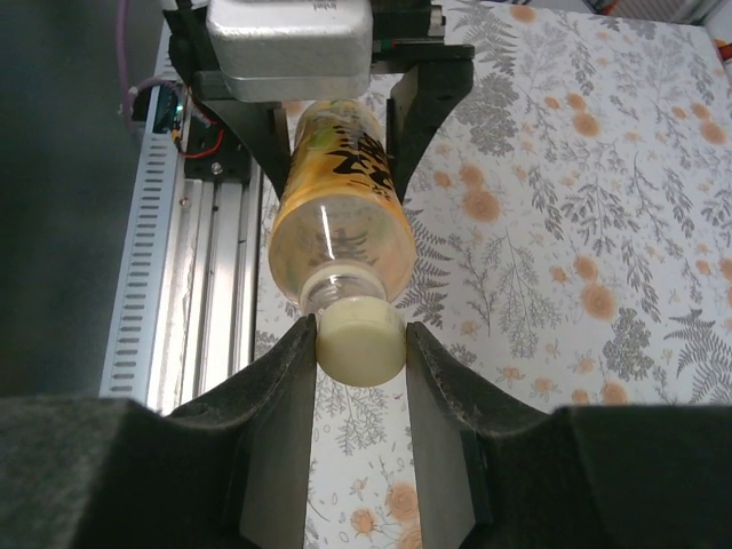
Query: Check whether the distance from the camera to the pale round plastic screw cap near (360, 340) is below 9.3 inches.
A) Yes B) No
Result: A) Yes
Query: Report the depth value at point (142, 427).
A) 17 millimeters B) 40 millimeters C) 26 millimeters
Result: B) 40 millimeters
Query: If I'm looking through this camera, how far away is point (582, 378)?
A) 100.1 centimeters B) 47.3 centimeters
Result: B) 47.3 centimeters
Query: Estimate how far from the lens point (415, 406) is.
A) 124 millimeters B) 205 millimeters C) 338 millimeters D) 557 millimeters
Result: A) 124 millimeters
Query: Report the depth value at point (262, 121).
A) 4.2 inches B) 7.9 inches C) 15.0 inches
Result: B) 7.9 inches
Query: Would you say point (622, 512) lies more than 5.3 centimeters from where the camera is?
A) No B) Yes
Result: A) No
